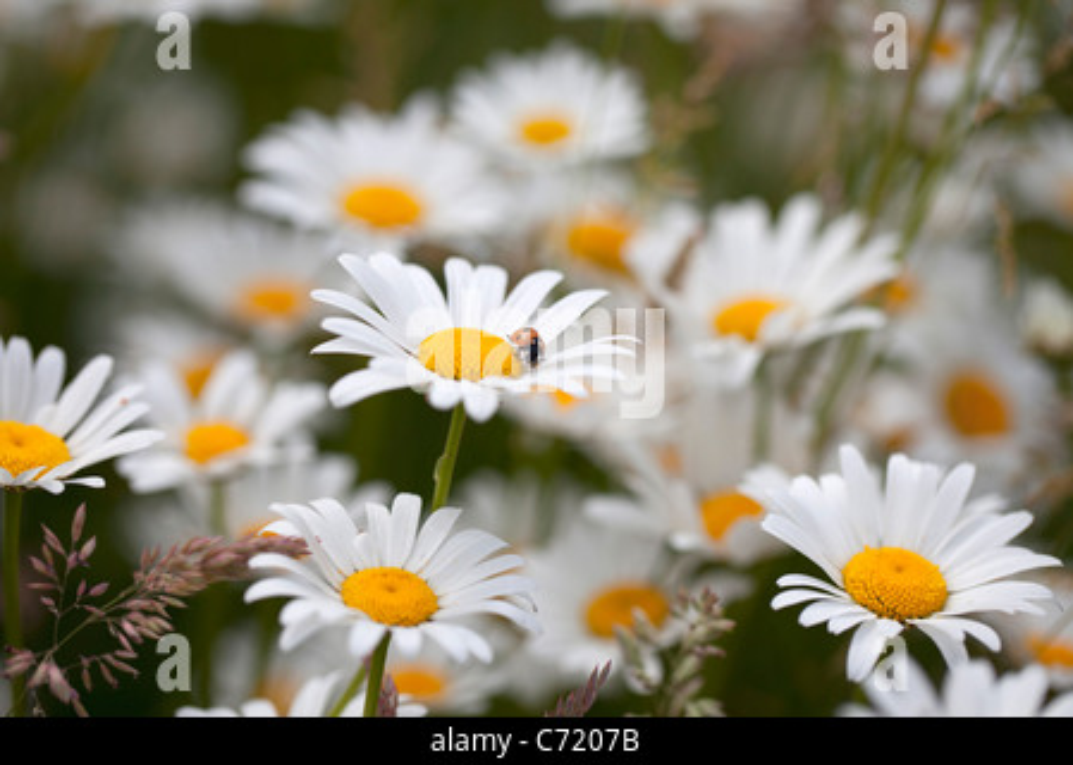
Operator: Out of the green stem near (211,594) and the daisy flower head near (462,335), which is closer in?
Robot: The daisy flower head
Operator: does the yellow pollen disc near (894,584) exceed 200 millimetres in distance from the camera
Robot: Yes
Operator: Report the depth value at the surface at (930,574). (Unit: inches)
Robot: 12.8 inches
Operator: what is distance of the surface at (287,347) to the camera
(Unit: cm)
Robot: 51.9 centimetres
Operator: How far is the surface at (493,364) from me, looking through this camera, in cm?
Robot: 31.5 centimetres
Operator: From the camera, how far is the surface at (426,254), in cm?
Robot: 45.2 centimetres
